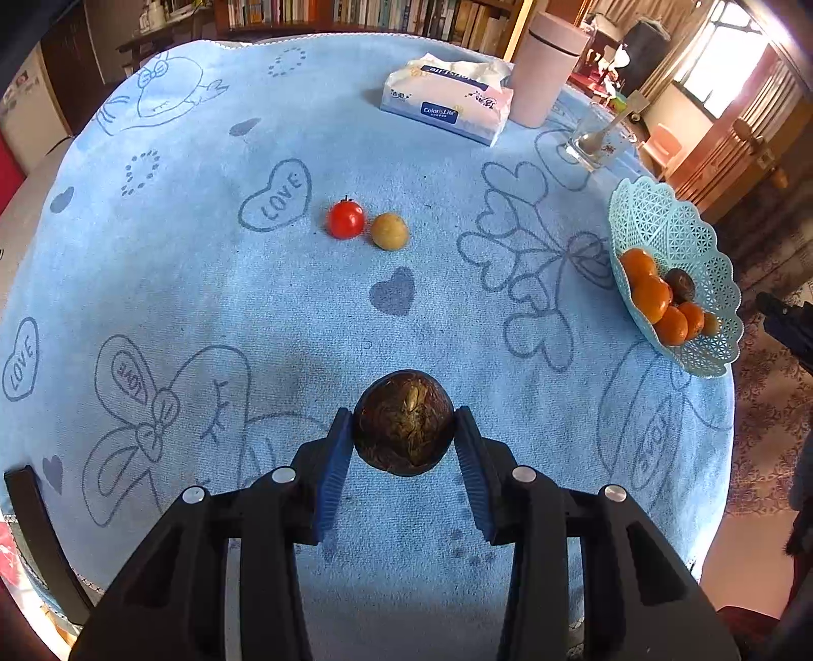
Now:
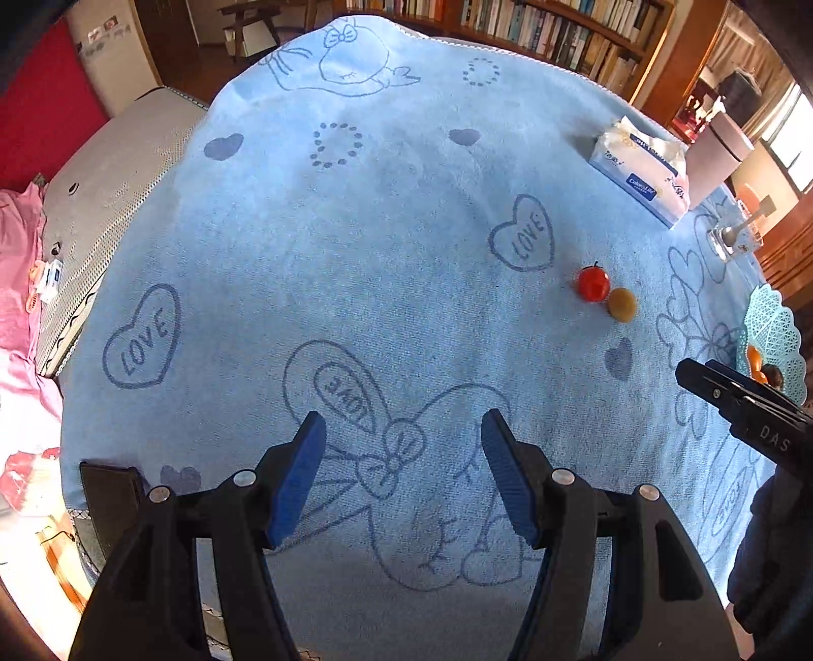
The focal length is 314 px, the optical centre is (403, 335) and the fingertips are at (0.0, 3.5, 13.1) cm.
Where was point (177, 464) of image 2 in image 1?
[48, 455]
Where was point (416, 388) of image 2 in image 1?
[170, 359]
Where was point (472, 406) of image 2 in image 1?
[211, 367]
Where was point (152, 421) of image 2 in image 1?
[31, 423]
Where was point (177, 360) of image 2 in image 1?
[39, 373]
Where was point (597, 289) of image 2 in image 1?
[348, 223]
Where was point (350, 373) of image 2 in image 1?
[130, 357]
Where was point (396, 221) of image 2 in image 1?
[172, 221]
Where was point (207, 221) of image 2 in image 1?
[51, 262]
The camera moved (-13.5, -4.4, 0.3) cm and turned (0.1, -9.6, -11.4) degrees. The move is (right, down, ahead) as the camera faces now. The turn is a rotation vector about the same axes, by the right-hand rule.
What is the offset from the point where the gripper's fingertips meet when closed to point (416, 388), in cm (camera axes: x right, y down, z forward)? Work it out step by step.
Same point in image 1: (170, 359)
Lens distortion: too large to triangulate
Depth by eye ≈ 18.9 cm
Right of the camera = (x - centre x) · depth / focal length = (416 - 403) · 18.9 / 314 = 0.8 cm
Down from the camera = (y - centre y) · depth / focal length = (388 - 335) · 18.9 / 314 = 3.2 cm
From the fingertips = (right, down, depth) - fingertips = (0.8, 3.2, 18.9) - (0.0, 3.5, 13.1) = (0.8, -0.3, 5.8) cm
If I closed now, would that point be between the fingertips? no
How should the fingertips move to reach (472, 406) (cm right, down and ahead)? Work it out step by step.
Same point in image 1: (211, 367)
Lens distortion: too large to triangulate
Depth by eye ≈ 18.5 cm
Right of the camera ≈ 4.2 cm
Down from the camera ≈ 4.3 cm
From the fingertips = (right, down, depth) - fingertips = (4.2, 4.3, 18.5) - (0.0, 3.5, 13.1) = (4.2, 0.8, 5.4) cm
If I closed now, would that point be between the fingertips? no
